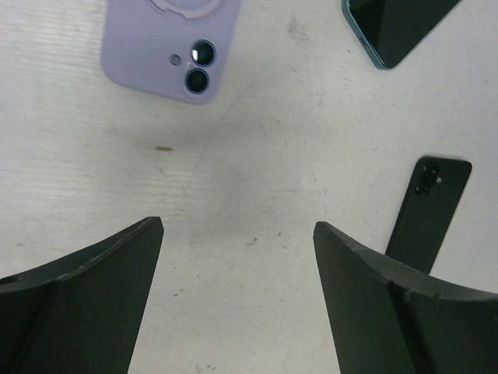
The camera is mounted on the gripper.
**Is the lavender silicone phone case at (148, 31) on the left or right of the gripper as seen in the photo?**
left

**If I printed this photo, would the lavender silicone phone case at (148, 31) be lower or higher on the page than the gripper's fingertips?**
higher

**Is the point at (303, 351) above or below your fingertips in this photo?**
below

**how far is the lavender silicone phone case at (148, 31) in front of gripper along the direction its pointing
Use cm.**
11.0 centimetres

